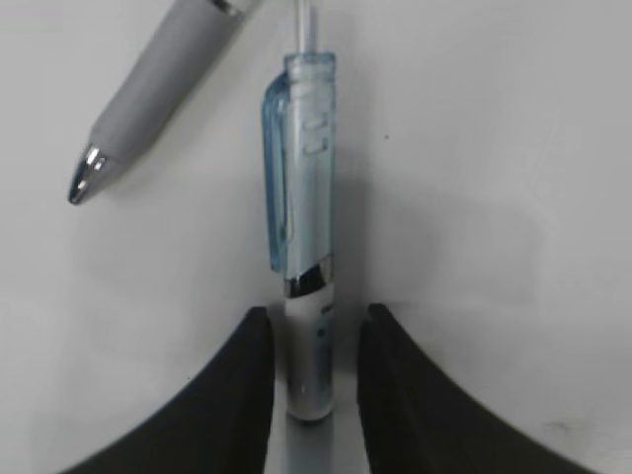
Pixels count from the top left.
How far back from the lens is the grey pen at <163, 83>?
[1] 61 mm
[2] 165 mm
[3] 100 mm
3
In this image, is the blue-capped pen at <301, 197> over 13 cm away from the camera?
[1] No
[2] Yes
1
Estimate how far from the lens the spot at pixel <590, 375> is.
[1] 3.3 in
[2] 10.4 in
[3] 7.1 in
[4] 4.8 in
4
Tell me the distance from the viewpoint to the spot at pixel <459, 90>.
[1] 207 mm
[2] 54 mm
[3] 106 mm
3
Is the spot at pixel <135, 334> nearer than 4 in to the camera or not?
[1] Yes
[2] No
2
